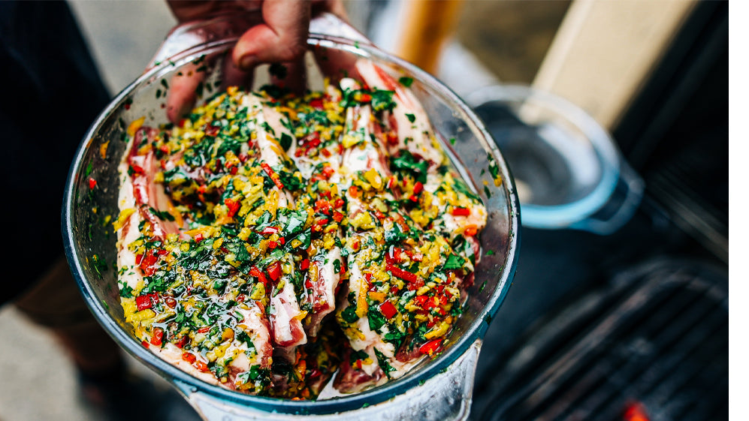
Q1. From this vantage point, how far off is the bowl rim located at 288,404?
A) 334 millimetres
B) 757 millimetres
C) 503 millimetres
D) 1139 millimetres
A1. A

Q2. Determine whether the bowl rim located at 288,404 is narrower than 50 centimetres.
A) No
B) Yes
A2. B

